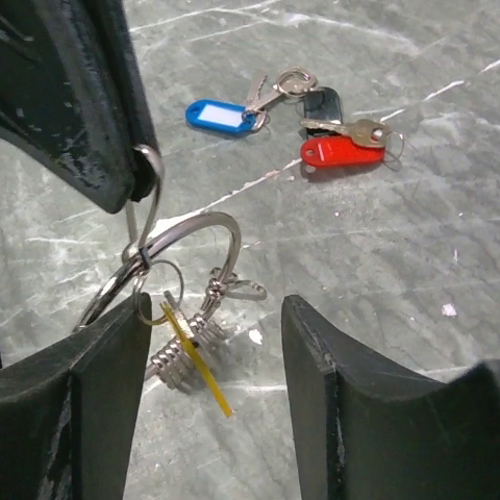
1. If the hand keeps moving straight where it points, how far until the fingertips are level with the blue tag at (211, 115)? Measure in cm. No need to be exact.
17
2. Can you confirm the jaws are lined up with the red-tagged key at (325, 151) to within 4 centimetres?
no
3. Along the approach direction, how far must the gripper still advance to reach the red-tagged key at (325, 151)? Measure in cm. No need to be exact.
13
